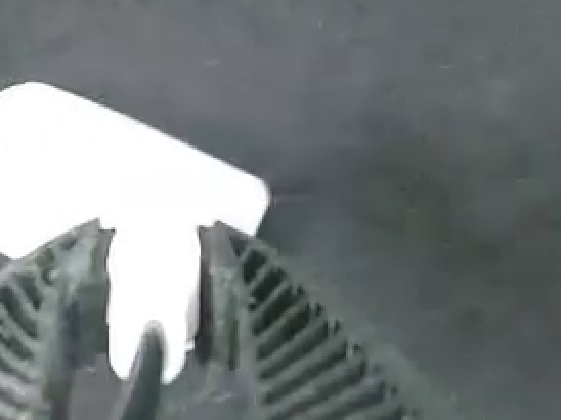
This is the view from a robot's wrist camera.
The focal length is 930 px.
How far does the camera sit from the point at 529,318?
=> 176 millimeters
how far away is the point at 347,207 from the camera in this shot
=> 175 millimeters
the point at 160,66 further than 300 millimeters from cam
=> Nope
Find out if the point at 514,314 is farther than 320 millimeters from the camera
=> Nope
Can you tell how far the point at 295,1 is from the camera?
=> 173 millimeters
